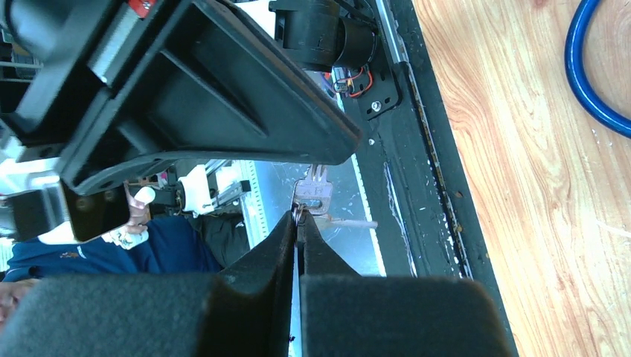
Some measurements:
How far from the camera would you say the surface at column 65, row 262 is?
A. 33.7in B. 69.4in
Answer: A. 33.7in
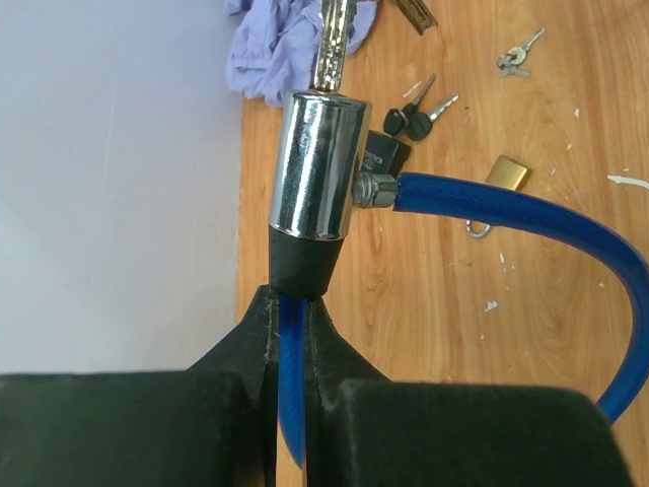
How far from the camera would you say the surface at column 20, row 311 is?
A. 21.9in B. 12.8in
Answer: A. 21.9in
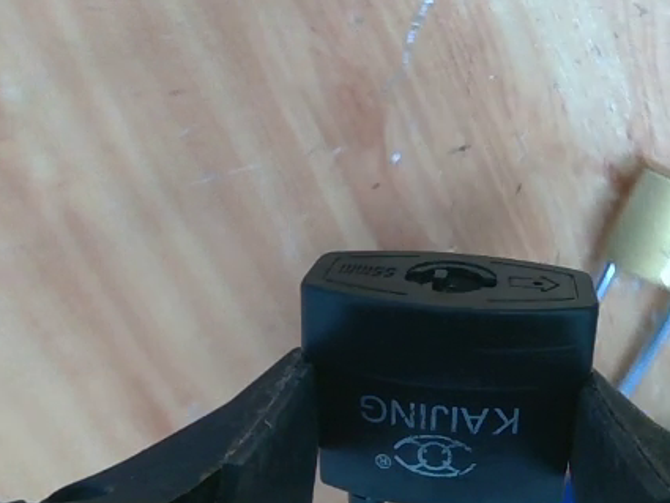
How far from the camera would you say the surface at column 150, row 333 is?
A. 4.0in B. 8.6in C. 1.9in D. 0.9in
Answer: B. 8.6in
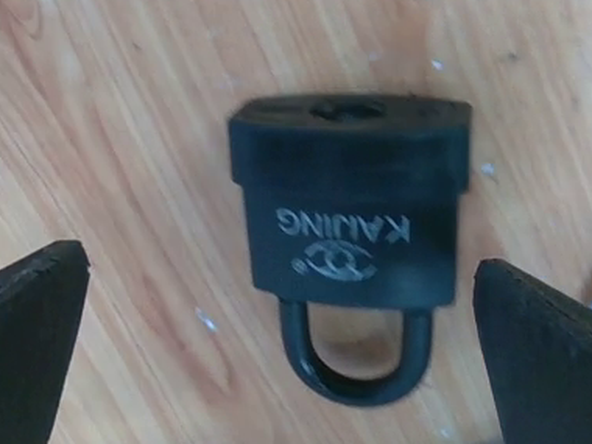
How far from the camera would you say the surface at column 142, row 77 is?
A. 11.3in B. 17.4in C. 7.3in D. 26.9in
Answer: C. 7.3in
